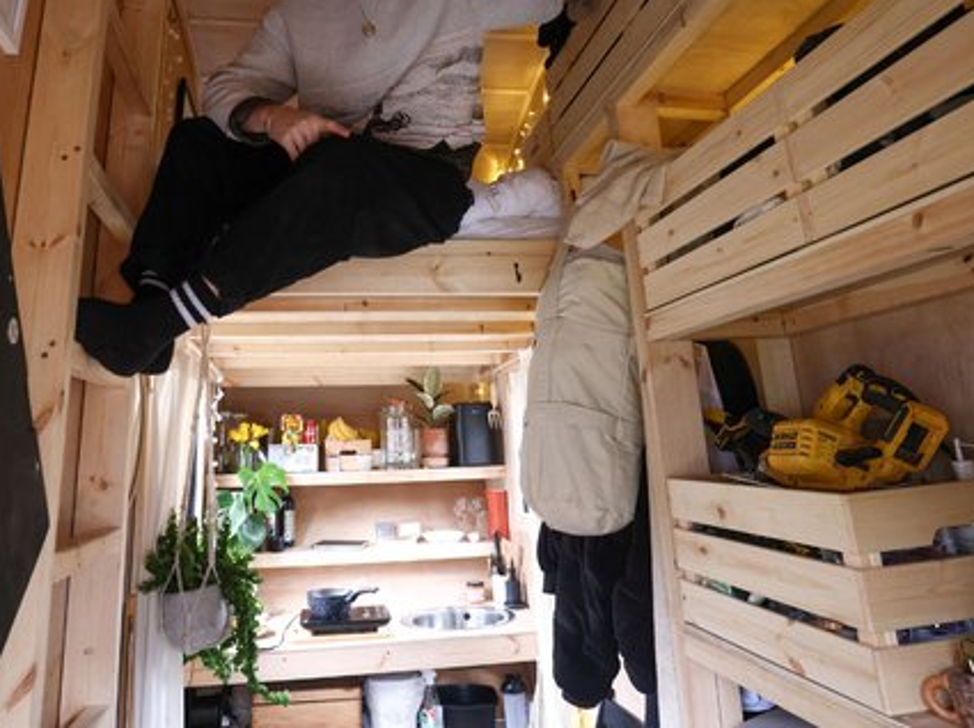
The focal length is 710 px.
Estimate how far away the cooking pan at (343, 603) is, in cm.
377.0
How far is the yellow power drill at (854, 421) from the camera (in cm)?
125.5
